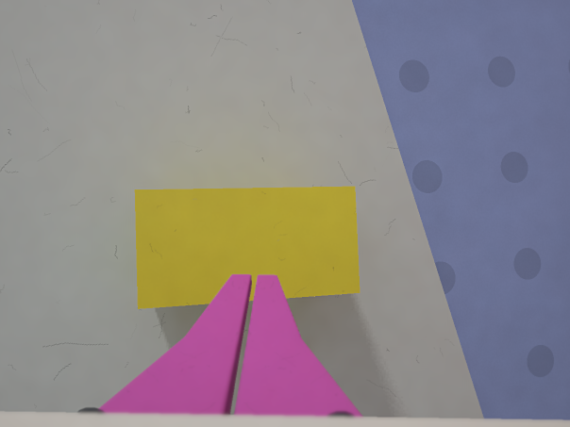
How far is the block at (244, 241) from me, looking through this camera in m?
0.157

Could you work out the distance between pixel (12, 355) and the block at (244, 241) in m?
0.107

How far away from the viewer does pixel (536, 155) sit in m?
0.243

How far is pixel (420, 226) from me, looking through this camera in m?
0.225

Depth check: is pixel (82, 59) in front of pixel (530, 198) from the camera's point of view? (yes/no)
yes

